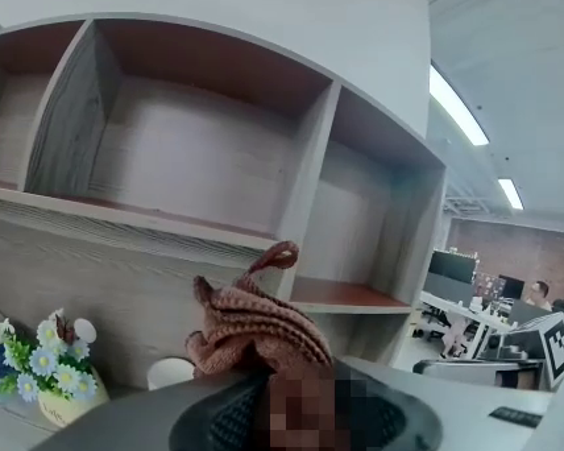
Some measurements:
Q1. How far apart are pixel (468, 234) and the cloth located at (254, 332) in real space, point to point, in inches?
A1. About 205.9 in

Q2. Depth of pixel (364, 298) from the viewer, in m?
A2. About 0.291 m

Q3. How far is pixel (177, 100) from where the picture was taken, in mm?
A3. About 287 mm

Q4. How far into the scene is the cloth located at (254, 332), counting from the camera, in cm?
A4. About 7.7 cm

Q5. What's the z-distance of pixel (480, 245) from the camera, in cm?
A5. About 299.9 cm

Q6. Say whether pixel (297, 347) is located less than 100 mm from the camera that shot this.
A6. Yep

